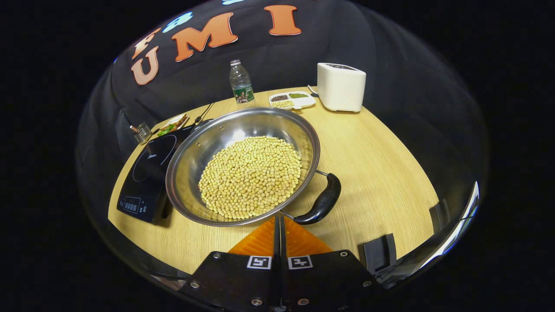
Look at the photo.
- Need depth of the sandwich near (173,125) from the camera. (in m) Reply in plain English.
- Somewhere near 0.445 m.
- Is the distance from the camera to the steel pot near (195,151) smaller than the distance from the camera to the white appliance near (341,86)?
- yes
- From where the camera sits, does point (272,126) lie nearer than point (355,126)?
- yes
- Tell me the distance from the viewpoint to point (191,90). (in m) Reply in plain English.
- Somewhere near 0.603 m.
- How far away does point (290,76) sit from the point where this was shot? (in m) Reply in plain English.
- Looks like 0.637 m.
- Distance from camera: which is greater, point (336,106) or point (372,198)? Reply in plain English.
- The more distant is point (336,106).
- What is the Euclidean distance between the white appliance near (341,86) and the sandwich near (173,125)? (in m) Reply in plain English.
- The distance is about 0.632 m.
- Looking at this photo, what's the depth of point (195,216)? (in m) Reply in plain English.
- Close to 0.129 m.
